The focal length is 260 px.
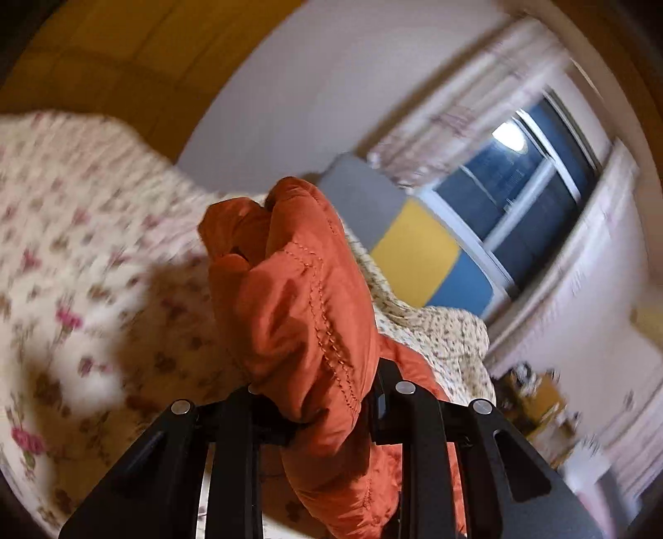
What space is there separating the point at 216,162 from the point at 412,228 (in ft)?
4.226

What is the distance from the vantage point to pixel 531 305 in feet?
4.317

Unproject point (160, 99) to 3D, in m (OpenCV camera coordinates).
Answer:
(-0.895, -0.927, 0.865)

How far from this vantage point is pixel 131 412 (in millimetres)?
133

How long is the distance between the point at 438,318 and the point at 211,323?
1182 millimetres

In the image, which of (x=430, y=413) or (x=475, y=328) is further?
(x=475, y=328)

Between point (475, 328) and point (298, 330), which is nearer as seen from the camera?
point (298, 330)

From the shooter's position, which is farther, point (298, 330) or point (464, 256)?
point (464, 256)

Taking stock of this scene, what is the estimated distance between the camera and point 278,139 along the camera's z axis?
1.369 m

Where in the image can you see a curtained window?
(526, 203)

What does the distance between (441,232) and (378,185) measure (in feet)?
1.334

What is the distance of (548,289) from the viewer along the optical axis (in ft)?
4.144

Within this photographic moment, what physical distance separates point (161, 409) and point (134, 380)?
0.114 ft

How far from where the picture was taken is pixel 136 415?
135 millimetres

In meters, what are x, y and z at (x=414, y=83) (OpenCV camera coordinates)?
(0.490, -1.155, 1.149)

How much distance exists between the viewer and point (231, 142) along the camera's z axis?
139.9 centimetres

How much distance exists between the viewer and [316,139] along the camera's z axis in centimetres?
134.5

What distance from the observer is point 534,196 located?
134.6 centimetres
